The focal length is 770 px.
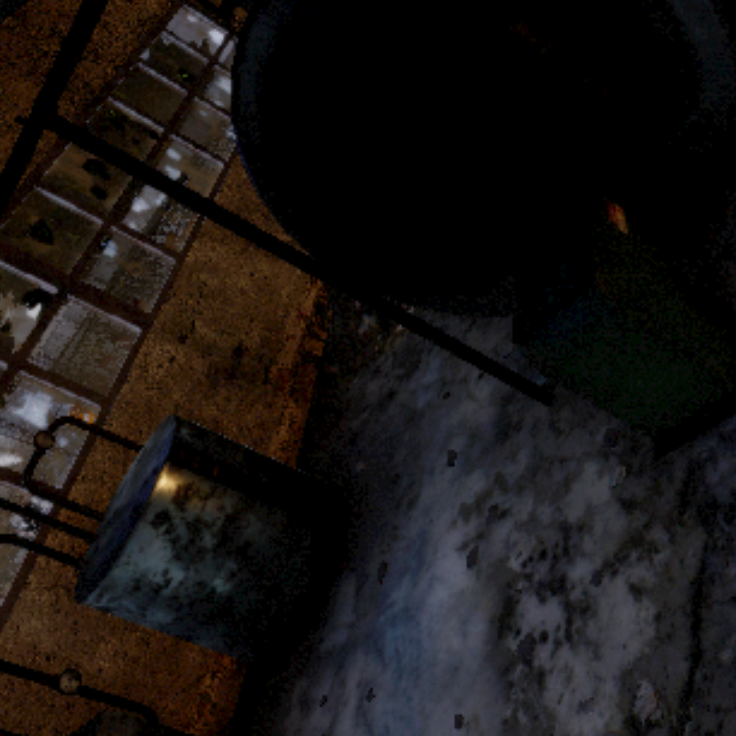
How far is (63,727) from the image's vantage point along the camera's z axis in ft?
28.5

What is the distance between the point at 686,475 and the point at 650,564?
59cm

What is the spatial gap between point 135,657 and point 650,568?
20.5ft

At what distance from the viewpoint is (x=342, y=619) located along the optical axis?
8.30 meters

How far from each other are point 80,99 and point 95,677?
337 inches

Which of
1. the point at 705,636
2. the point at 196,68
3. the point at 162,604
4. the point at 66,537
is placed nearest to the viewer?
the point at 705,636

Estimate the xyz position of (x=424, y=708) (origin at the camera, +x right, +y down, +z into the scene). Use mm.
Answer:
(476, 2494, 6498)

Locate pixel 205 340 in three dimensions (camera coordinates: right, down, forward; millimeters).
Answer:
(-2329, -512, 11728)

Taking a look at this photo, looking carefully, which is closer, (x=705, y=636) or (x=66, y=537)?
(x=705, y=636)

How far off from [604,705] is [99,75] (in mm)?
12405

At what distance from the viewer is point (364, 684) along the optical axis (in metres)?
7.42

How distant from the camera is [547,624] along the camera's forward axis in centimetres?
563

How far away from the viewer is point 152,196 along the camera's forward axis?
2613cm

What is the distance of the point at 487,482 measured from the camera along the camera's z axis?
702cm

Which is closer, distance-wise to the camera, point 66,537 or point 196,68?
point 66,537

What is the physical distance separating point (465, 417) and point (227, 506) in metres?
2.59

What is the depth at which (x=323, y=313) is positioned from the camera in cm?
1332

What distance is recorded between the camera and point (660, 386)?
4.79m

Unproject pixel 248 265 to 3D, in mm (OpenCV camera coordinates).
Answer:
(-1932, -1776, 12911)

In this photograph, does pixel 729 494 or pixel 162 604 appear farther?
pixel 162 604

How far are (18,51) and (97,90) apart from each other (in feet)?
4.24

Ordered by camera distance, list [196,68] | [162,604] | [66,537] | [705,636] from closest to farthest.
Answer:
[705,636] < [162,604] < [66,537] < [196,68]

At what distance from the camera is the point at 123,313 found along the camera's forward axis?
11237 mm
